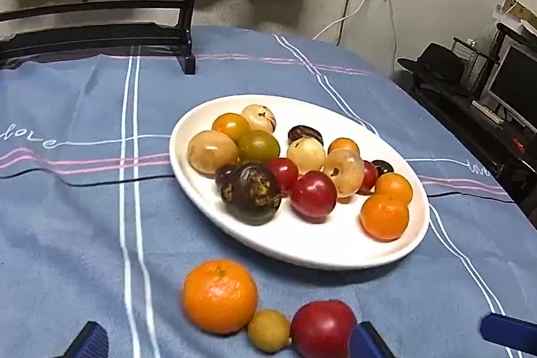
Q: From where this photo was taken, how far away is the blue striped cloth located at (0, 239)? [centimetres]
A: 23 cm
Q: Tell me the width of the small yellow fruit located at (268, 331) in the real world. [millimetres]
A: 25 mm
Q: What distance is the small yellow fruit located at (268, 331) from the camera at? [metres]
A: 0.20 m
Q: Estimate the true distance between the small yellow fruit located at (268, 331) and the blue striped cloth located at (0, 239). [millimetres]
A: 207 mm
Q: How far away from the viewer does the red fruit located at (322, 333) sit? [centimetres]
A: 19 cm
